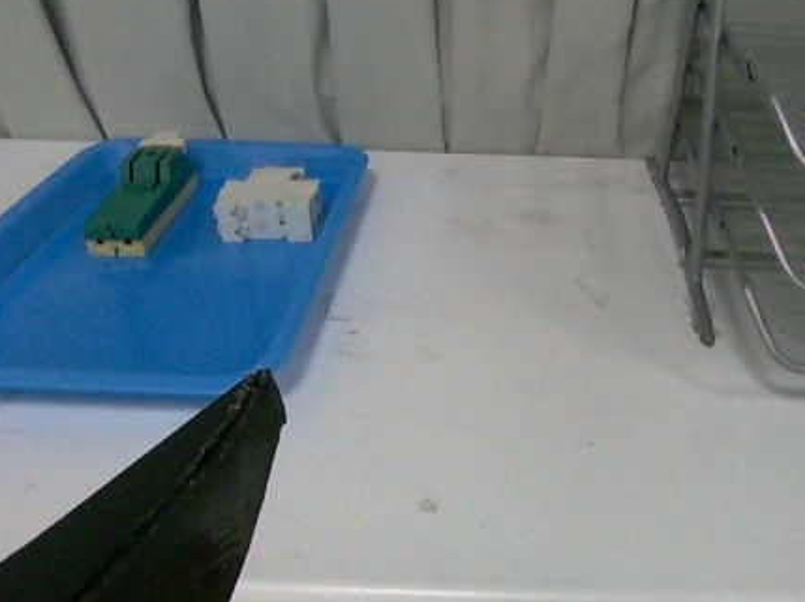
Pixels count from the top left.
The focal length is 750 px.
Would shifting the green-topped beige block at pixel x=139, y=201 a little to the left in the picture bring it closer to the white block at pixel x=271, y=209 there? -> no
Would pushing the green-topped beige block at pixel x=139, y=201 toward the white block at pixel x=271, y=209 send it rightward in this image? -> yes
